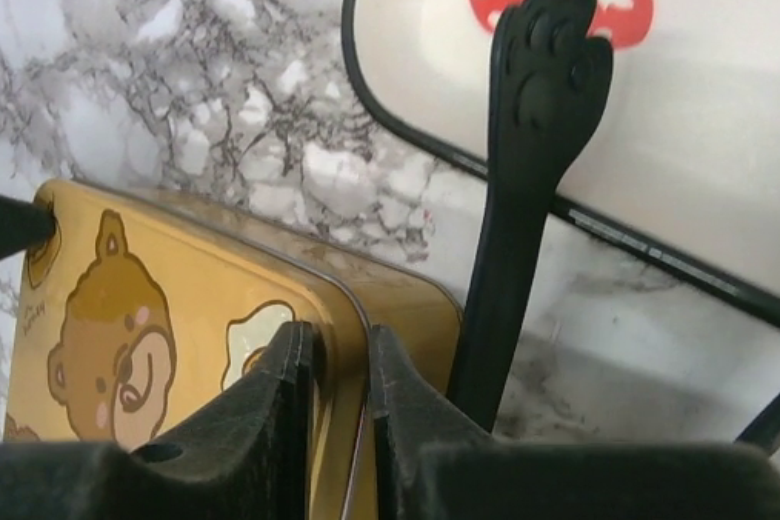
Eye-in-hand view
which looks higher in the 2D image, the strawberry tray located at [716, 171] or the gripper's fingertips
the strawberry tray located at [716, 171]

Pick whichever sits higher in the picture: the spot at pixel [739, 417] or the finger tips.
the finger tips

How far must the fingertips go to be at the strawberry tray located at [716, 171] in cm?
9.7 centimetres

